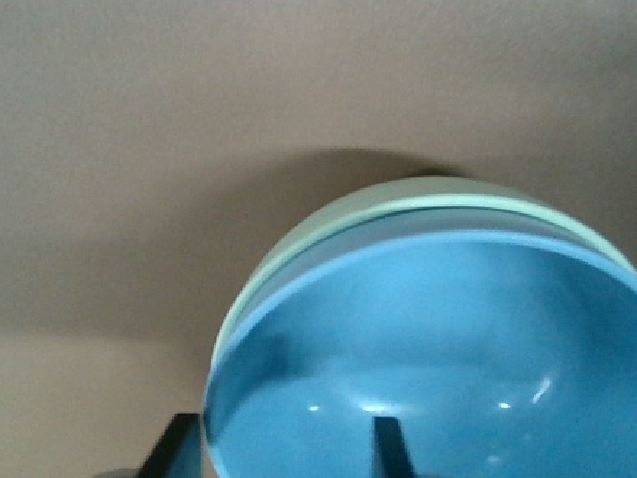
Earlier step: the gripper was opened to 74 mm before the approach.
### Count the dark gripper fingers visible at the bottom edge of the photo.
Two fingers.

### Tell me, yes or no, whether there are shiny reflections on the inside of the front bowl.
Yes, there are.

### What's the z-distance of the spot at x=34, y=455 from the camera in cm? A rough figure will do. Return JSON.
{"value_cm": 26}

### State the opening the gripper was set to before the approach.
The gripper was opened to 74 mm before the approach.

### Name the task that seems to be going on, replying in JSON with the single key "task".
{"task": "stacking or unstacking bowls"}

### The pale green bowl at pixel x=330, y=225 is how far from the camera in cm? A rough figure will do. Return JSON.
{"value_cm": 14}

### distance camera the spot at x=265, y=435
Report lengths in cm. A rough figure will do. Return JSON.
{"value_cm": 18}

